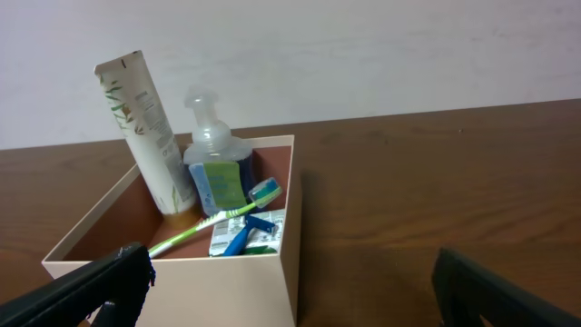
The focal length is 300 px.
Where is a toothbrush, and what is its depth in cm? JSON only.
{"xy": [265, 192], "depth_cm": 33.4}
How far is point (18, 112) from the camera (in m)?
0.67
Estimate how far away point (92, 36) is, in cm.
56.4
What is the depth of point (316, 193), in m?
0.40
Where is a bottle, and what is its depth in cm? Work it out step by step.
Pixel: (219, 155)
Edges: (184, 159), (238, 138)
Span in the image = √((238 − 184)² + (159 − 138)²) = 58 px
Real span ≈ 6.3 cm
Distance from the camera = focal length × real span ÷ span in the image = 300 × 6.3 ÷ 58 = 32.6 cm
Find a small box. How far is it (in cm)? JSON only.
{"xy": [231, 291], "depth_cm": 21.9}
